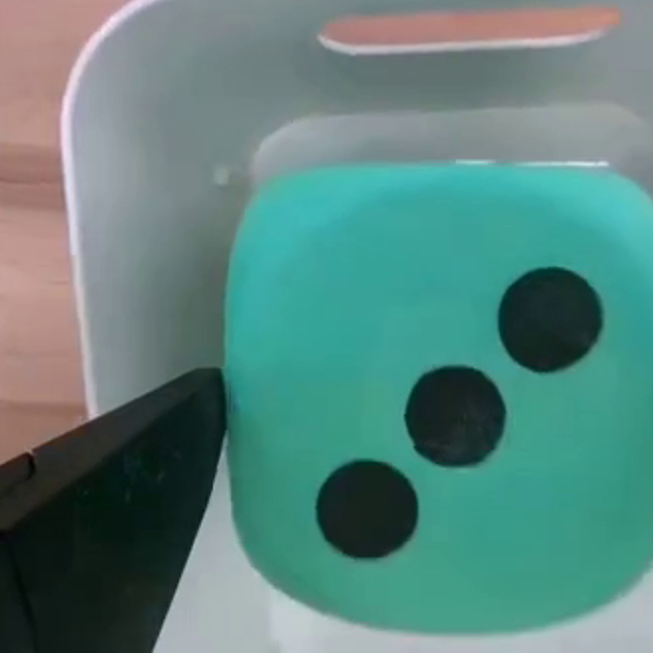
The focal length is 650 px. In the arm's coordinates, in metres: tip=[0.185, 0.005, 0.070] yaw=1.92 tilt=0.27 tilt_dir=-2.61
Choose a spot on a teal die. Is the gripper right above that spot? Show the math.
Teal die: at (514, 391)
Spot straight below the gripper: (479, 401)
Offset right in the image: about 0.003 m
Offset up in the image: about 0.006 m
Image right, in the arm's axes = (cos(yaw), sin(yaw)) = (cos(1.92), sin(1.92)) = (-0.342, 0.940)
Image up, in the arm's axes = (-sin(yaw), cos(yaw)) = (-0.940, -0.342)
Move = offset right * image right + offset up * image up = 0.003 * (-0.342, 0.940) + 0.006 * (-0.940, -0.342) = (-0.007, 0.001) m
Target = tip + move = (0.185, 0.005) + (-0.007, 0.001) = (0.178, 0.006) m
Length of the move = sqrt((-0.007)^2 + 0.001^2) = 0.007 m
Lined up (within 0.02 m)? 0.007 < 0.02, so yes
